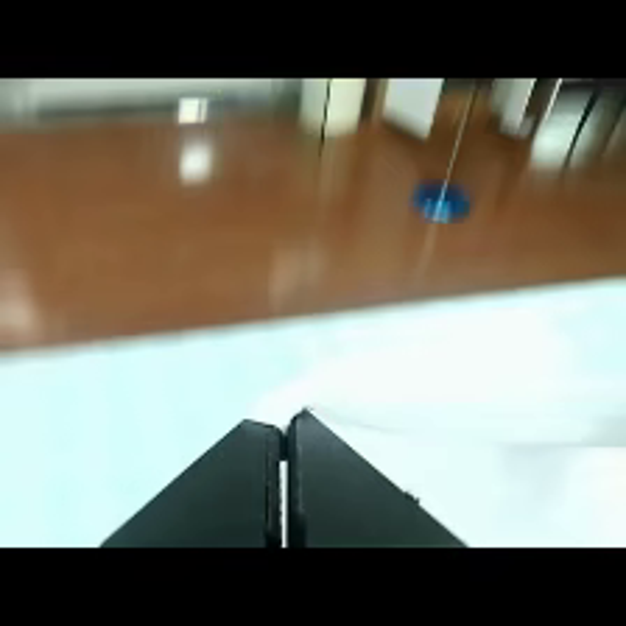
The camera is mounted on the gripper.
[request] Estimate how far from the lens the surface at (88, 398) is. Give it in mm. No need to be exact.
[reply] 867 millimetres
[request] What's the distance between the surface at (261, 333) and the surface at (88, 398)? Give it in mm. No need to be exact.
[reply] 255 millimetres
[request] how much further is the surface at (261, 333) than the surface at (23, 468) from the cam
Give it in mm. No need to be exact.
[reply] 178 millimetres
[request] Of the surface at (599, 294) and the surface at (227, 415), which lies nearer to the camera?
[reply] the surface at (227, 415)
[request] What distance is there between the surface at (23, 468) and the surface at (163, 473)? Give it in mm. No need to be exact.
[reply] 164 millimetres
